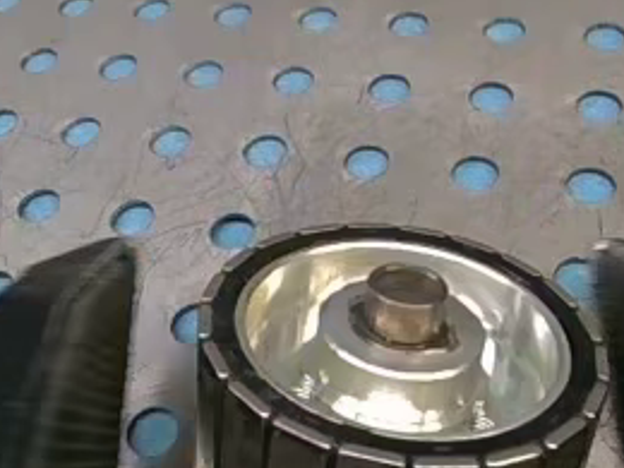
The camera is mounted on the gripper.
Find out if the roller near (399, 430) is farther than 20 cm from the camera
No.
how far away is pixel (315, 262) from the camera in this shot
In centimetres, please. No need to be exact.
10 cm.
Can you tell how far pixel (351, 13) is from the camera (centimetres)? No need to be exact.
16 cm.
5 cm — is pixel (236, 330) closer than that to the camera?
No.
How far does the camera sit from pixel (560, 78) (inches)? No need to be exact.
6 in.
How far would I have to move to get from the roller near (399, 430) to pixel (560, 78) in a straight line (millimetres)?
78 mm.
